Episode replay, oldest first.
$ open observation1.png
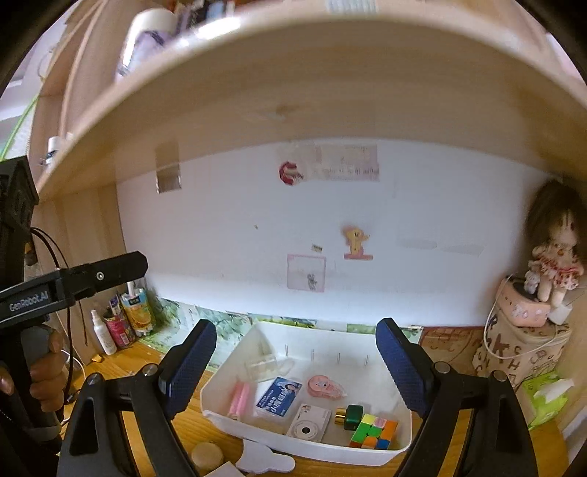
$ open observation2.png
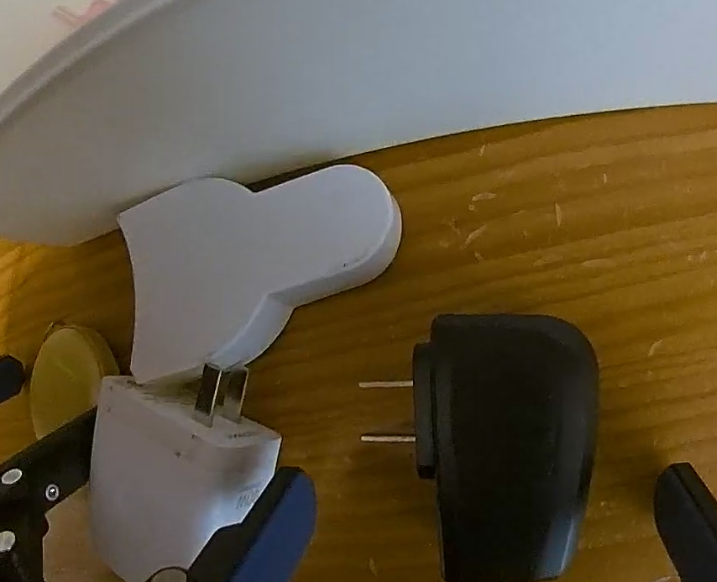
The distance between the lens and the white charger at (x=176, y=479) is 4.7 inches.
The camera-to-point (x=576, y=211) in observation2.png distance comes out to 4.7 inches.
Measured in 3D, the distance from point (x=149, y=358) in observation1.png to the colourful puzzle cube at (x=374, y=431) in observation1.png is 20.9 inches.
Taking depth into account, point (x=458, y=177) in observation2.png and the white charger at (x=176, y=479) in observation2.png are 4.1 inches apart.
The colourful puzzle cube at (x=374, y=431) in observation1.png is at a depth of 9.4 inches.
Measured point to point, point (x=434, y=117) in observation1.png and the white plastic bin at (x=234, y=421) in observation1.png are 16.7 inches apart.
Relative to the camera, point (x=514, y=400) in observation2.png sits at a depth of 3.7 inches.
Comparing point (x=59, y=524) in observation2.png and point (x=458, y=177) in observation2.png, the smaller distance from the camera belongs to point (x=458, y=177) in observation2.png.
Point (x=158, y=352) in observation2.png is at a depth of 5.4 inches.
